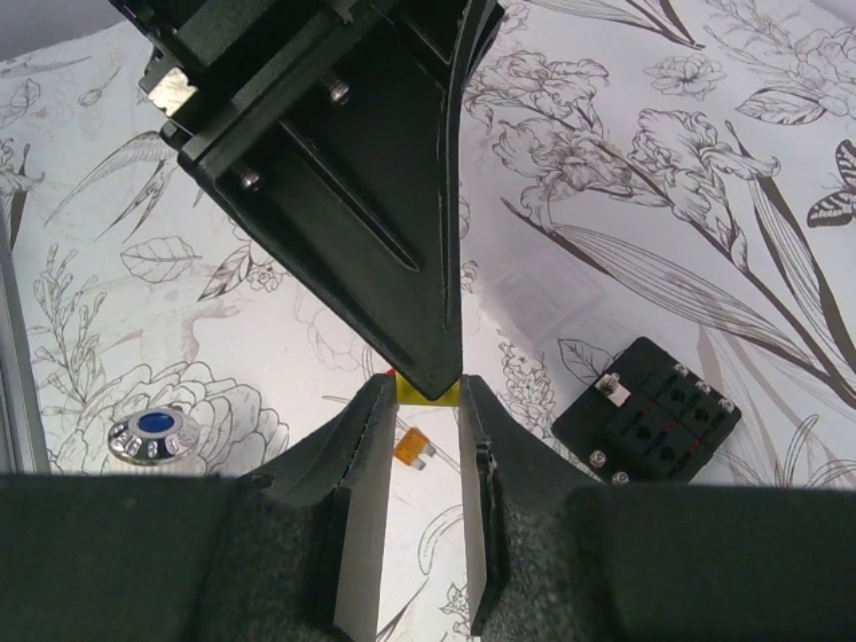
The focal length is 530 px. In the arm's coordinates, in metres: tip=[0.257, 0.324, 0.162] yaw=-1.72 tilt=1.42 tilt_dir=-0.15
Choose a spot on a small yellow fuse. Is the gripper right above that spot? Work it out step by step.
Small yellow fuse: pixel (447, 397)
Spot straight below the gripper: (412, 387)
Error right in the image ≈ 0.010 m
Error up in the image ≈ -0.004 m
Image right, in the arm's axes = (cos(yaw), sin(yaw)) = (cos(-1.72), sin(-1.72)) = (-0.149, -0.989)
Image up, in the arm's axes = (-sin(yaw), cos(yaw)) = (0.989, -0.149)
Move = error right · image right + error up · image up = 0.010 · (-0.149, -0.989) + (-0.004) · (0.989, -0.149) = (-0.005, -0.009) m
Goal = tip + move = (0.257, 0.324) + (-0.005, -0.009) = (0.252, 0.315) m
Distance to move = √((-0.005)² + (-0.009)²) = 0.010 m
Lined up (within 0.02 m)? 0.010 < 0.02, so yes
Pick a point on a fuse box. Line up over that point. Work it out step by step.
Fuse box: pixel (645, 408)
Spot straight below the gripper: (412, 387)
Error right in the image ≈ 0.117 m
Error up in the image ≈ 0.044 m (as if seen from straight overhead; perspective puts the point's pixel below the landing spot)
Image right, in the arm's axes = (cos(yaw), sin(yaw)) = (cos(-1.72), sin(-1.72)) = (-0.149, -0.989)
Image up, in the arm's axes = (-sin(yaw), cos(yaw)) = (0.989, -0.149)
Move = error right · image right + error up · image up = 0.117 · (-0.149, -0.989) + 0.044 · (0.989, -0.149) = (0.026, -0.122) m
Goal = tip + move = (0.257, 0.324) + (0.026, -0.122) = (0.283, 0.202) m
Distance to move = √(0.026² + (-0.122)²) = 0.125 m
Lined up before the move (within 0.02 m)? 0.125 ≥ 0.02, so no
